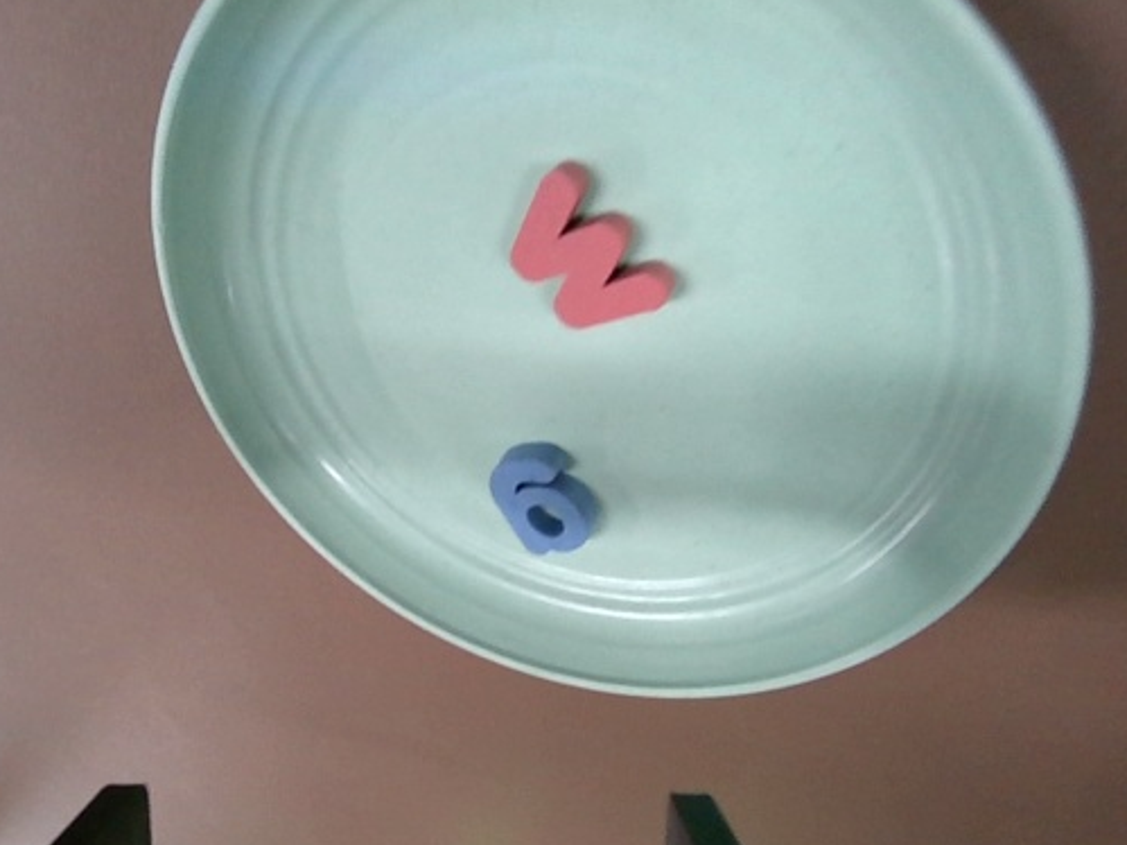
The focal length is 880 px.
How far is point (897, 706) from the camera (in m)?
0.245
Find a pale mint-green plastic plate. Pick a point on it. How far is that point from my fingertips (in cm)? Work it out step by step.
Where the fingertips would meet: pixel (410, 835), depth ≈ 16.4 cm
Pale mint-green plastic plate: pixel (816, 443), depth ≈ 19.8 cm
Ahead = object depth − fingertip depth = 19.8 − 16.4 = 3.4 cm
Right of the fingertips ≈ 9.0 cm
Down from the fingertips ≈ -7.6 cm
Total distance = √(ahead² + right² + down²) = √(3.4² + 9.0² + (-7.6)²) = 12.3 cm
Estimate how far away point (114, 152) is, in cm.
23.3
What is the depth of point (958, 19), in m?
0.121
